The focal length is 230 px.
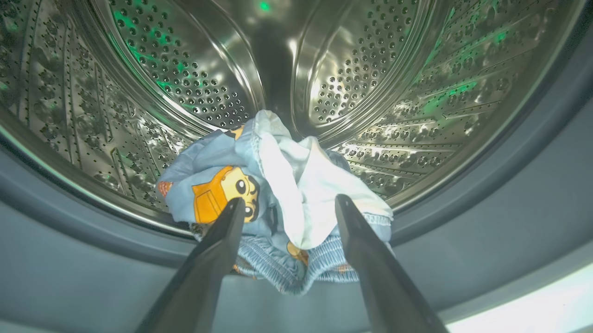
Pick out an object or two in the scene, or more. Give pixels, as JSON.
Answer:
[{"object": "perforated steel drum", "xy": [185, 74]}, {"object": "clothes", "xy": [297, 185]}, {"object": "blue-grey gasket", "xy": [509, 218]}]

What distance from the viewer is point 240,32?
12.65 inches
